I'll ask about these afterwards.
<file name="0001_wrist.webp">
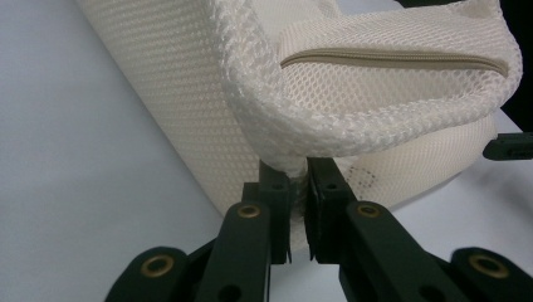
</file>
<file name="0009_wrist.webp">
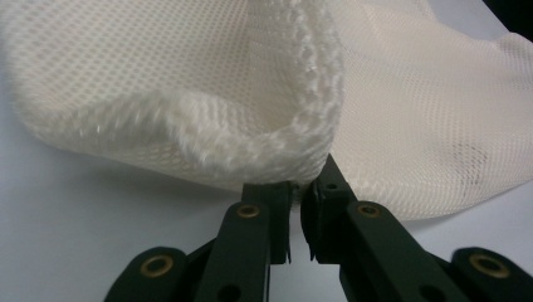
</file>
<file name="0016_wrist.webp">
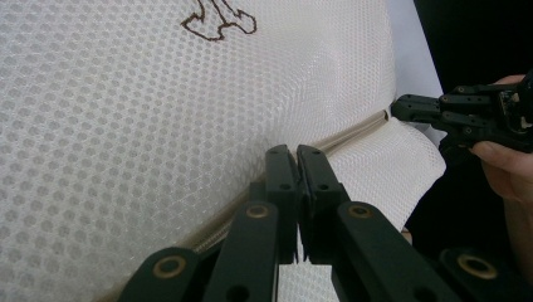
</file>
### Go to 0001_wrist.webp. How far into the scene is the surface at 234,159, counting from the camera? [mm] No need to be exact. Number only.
104

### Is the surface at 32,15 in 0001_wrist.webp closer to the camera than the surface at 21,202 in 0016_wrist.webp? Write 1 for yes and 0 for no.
0

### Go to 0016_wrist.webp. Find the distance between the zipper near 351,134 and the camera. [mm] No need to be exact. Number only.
204

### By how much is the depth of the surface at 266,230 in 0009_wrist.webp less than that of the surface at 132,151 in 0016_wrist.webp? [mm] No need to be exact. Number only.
38

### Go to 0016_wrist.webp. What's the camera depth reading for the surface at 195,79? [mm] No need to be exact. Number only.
125

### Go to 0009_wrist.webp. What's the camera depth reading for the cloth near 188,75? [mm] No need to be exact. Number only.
153

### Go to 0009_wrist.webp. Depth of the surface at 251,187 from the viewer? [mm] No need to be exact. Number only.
86

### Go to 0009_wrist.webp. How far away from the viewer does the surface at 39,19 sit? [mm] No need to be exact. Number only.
126

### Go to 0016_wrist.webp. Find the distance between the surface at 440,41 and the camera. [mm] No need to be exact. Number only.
415

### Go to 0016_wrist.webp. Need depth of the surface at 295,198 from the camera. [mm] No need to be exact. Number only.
81

